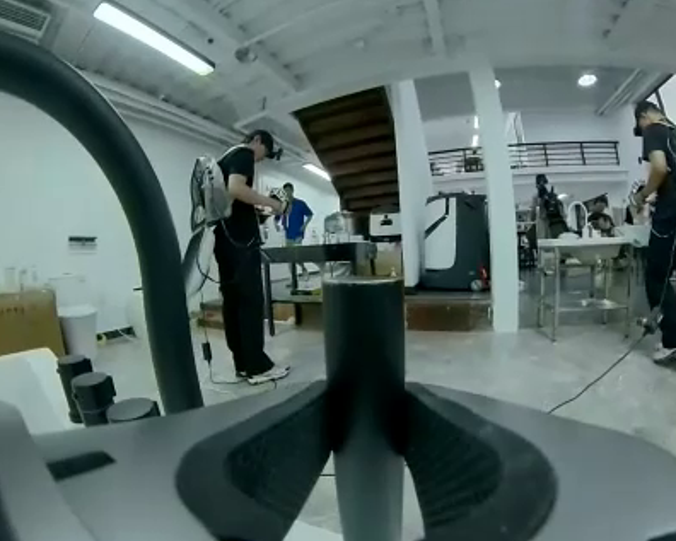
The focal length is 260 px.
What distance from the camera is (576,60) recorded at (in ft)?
4.929

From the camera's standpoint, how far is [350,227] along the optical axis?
11.893 ft

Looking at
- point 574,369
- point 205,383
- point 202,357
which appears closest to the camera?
point 574,369

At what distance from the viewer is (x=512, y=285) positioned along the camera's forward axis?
1.908m

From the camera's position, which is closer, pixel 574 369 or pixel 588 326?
pixel 574 369

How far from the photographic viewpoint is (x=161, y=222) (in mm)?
130

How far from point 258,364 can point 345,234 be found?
2.169 meters

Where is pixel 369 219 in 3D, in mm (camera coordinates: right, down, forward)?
(428, -703, 3463)

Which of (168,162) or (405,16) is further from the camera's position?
(168,162)

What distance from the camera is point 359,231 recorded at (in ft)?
12.315

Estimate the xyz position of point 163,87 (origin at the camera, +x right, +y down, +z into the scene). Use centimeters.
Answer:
(-216.7, -213.1, 241.5)

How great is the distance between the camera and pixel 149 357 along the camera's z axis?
79.63 inches

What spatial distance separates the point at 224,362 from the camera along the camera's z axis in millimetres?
1974

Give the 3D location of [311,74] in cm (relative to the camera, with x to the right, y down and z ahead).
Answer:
(-36.7, -230.4, 258.7)

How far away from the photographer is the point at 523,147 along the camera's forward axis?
6066 mm

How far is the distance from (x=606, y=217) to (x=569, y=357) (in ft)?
12.275

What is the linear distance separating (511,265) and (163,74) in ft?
13.438

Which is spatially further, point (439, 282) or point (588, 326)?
point (439, 282)

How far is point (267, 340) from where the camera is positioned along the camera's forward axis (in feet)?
8.156

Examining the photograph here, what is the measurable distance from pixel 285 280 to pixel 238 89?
11.029 ft

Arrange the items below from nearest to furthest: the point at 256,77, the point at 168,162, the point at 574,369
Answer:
the point at 574,369 → the point at 256,77 → the point at 168,162

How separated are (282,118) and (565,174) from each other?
7787 mm

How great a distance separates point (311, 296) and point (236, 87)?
2.692 metres
